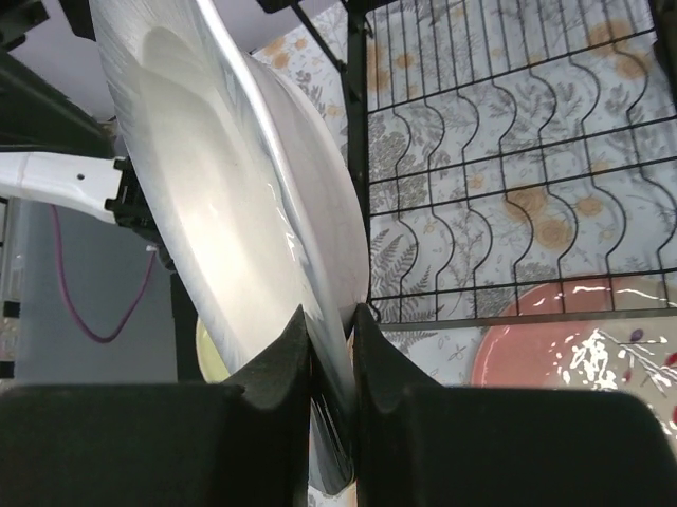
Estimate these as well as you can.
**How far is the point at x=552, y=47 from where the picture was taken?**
15.9 inches

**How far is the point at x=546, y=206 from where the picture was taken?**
15.3 inches

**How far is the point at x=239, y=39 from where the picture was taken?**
25.7 inches

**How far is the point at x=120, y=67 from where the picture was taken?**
7.1 inches

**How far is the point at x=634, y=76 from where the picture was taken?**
14.7 inches

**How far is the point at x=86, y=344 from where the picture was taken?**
25.3 inches

